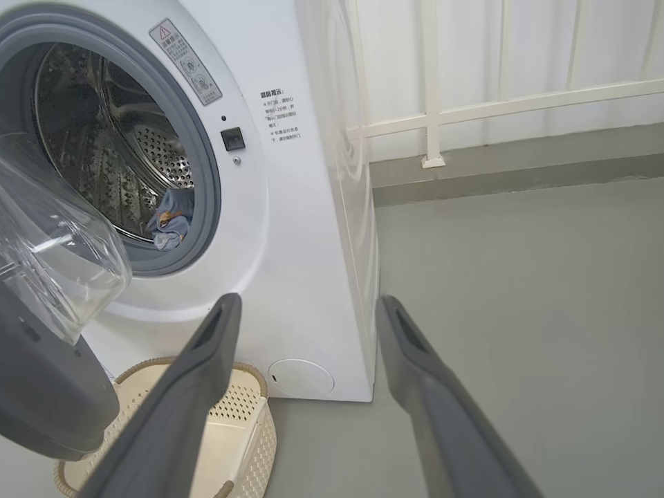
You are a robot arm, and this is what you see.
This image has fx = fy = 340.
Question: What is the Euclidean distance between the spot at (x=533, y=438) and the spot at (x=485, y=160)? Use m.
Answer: around 0.805 m

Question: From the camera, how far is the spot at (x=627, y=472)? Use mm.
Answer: around 397 mm

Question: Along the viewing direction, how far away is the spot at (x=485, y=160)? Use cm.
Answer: around 104.2 cm

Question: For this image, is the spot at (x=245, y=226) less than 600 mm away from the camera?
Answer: yes

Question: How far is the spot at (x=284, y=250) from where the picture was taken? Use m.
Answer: around 0.376 m

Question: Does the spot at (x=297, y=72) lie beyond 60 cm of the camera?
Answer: no

